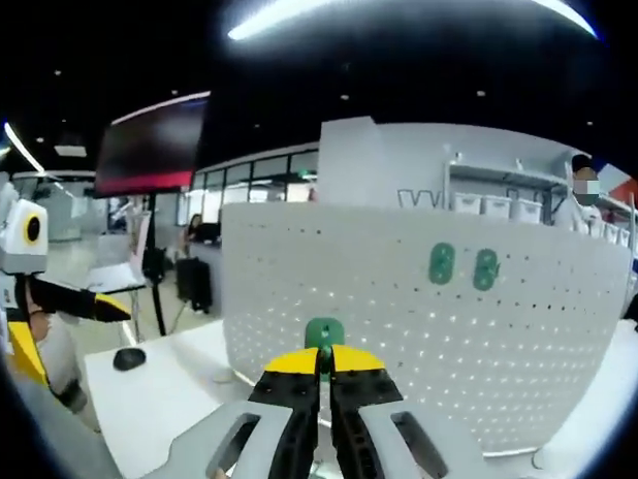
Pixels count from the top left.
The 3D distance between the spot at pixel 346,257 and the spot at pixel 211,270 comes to 262.2 cm.
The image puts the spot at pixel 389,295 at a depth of 23.7 cm.
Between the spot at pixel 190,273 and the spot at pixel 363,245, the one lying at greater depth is the spot at pixel 190,273.
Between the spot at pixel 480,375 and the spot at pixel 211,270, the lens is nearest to the spot at pixel 480,375.
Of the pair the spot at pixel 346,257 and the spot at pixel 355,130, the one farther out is the spot at pixel 355,130.
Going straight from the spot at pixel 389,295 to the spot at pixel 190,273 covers 264.6 cm.
